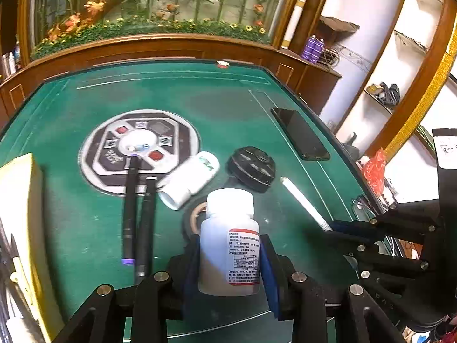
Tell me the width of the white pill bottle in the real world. 33 mm
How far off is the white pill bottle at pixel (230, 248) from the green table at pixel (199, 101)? 357 mm
